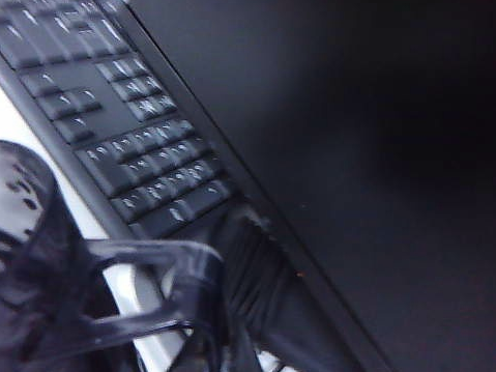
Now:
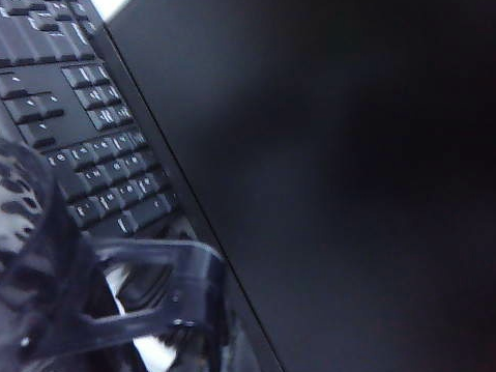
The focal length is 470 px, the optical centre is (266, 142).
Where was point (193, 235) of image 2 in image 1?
[256, 221]
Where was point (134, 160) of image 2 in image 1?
[182, 147]
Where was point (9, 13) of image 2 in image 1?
[35, 15]
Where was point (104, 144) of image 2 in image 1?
[147, 134]
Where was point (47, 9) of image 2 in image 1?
[74, 9]
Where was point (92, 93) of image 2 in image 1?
[130, 85]
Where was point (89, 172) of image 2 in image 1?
[134, 163]
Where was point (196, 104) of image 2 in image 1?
[229, 58]
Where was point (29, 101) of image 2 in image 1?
[62, 97]
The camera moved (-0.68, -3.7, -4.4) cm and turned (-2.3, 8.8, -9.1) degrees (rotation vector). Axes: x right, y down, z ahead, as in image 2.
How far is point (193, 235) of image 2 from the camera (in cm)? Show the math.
In image 1: (256, 221)
Lens distortion: small
With the camera's turn undone = (256, 221) rotated by (2.3, -8.8, 9.1) degrees = (172, 195)
Parallax in y = 195 - 235 = -40 px
Pixels from centre = 195 - 142 = 53 px
Depth = (focal length * move down - pixels from centre * move ahead) / parallax = (470 * (-3.7) - 53 * (-4.4)) / (-40) = (-1739 - (-233.2)) / (-40) = -1505.8 / (-40) = 37.6 cm
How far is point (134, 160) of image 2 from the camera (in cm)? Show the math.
In image 1: (182, 147)
Lens distortion: small
With the camera's turn undone = (182, 147) rotated by (2.3, -8.8, 9.1) degrees = (107, 108)
Parallax in y = 108 - 160 = -52 px
Pixels from centre = 108 - 142 = -34 px
Depth = (focal length * move down - pixels from centre * move ahead) / parallax = (470 * (-3.7) - (-34) * (-4.4)) / (-52) = (-1739 - 149.6) / (-52) = -1888.6 / (-52) = 36.3 cm
